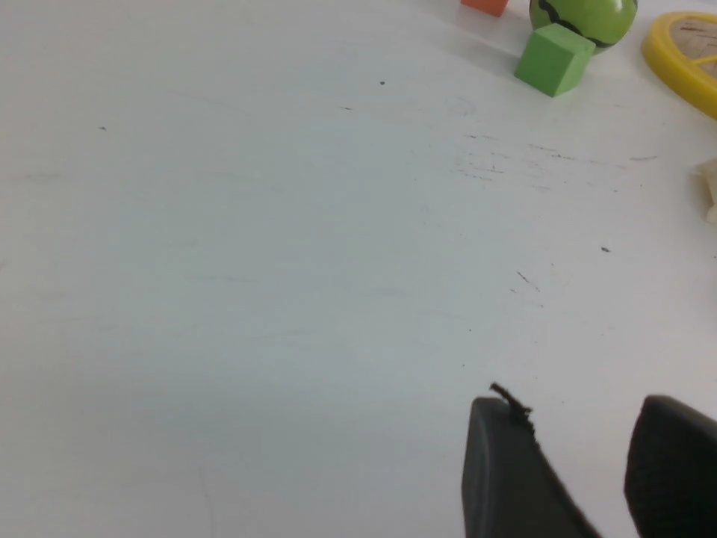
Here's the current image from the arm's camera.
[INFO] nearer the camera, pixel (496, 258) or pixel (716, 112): pixel (496, 258)
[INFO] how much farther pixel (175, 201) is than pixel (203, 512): 0.102 metres
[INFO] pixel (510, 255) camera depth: 0.340 metres
